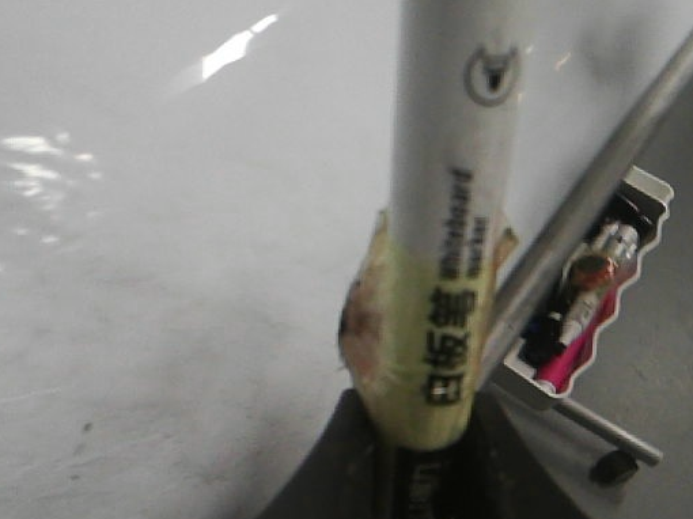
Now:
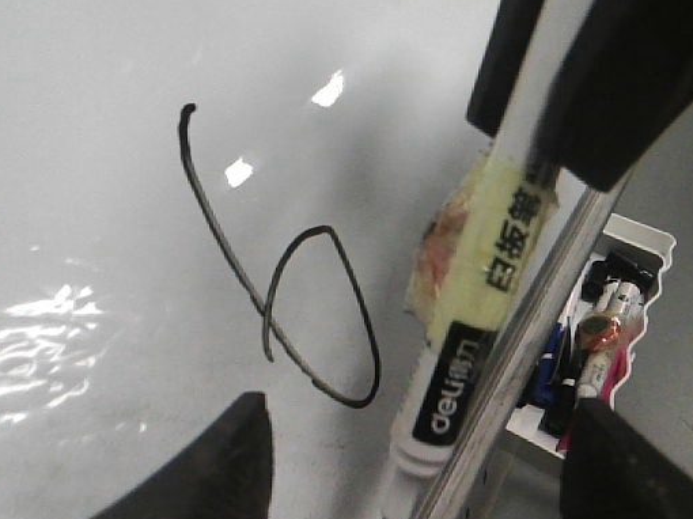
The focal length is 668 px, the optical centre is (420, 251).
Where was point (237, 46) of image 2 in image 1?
out of view
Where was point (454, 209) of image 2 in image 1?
moved
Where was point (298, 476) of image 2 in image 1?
[316, 375]
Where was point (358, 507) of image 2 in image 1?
hidden
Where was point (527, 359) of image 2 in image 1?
[545, 287]
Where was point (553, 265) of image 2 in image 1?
[581, 195]
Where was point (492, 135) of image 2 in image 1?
moved
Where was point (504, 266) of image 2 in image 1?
moved
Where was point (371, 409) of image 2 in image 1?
hidden
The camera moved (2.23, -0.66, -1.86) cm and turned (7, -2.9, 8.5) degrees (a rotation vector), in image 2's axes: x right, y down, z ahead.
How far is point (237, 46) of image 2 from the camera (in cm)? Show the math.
Same point in image 1: out of view, so can't triangulate
Estimated depth: about 19.7 cm
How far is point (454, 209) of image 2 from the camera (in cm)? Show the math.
Same point in image 1: it moved, so can't triangulate
Estimated depth: about 15.0 cm
